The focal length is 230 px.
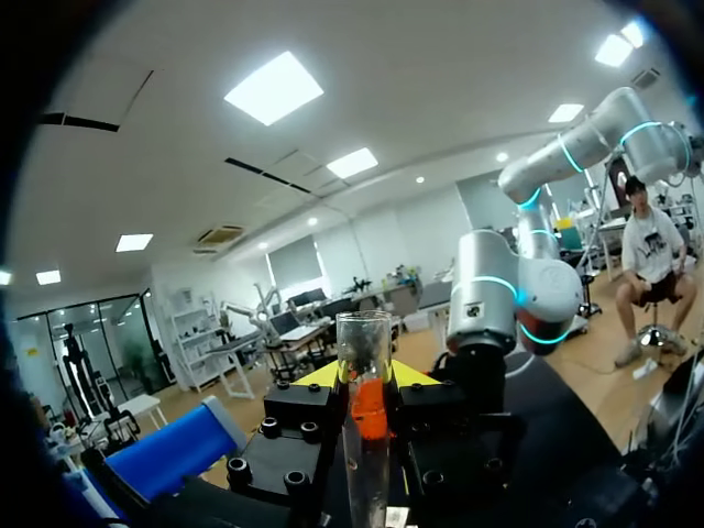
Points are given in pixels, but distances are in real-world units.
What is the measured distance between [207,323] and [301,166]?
11.772ft

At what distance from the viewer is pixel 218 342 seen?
13.009 ft

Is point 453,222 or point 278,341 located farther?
point 453,222

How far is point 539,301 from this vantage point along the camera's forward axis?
24.7 cm

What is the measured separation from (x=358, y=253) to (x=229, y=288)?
3.141 m

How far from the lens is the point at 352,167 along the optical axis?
3.046 m

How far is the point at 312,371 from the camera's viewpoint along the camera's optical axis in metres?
2.441

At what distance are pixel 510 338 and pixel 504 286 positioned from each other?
70mm

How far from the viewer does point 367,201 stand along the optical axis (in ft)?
15.181

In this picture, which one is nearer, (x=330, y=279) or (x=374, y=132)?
(x=374, y=132)

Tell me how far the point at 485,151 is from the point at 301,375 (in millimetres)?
4346

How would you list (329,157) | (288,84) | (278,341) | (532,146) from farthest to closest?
1. (532,146)
2. (329,157)
3. (278,341)
4. (288,84)

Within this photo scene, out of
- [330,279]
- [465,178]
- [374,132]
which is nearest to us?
[374,132]

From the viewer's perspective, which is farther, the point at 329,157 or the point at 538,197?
the point at 329,157

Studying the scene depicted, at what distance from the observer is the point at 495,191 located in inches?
175.04

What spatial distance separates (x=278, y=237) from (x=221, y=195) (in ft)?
8.180

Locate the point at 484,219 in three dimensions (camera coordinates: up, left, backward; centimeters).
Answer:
(123.8, -266.1, -457.3)

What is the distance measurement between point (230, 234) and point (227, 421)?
4.380 meters

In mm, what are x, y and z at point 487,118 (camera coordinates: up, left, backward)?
(2124, -1672, -2295)

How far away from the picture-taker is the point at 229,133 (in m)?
1.499

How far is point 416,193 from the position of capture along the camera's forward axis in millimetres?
4829

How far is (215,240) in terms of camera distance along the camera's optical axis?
3722mm

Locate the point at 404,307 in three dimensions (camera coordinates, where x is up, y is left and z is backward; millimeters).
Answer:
(-537, -679, -3872)
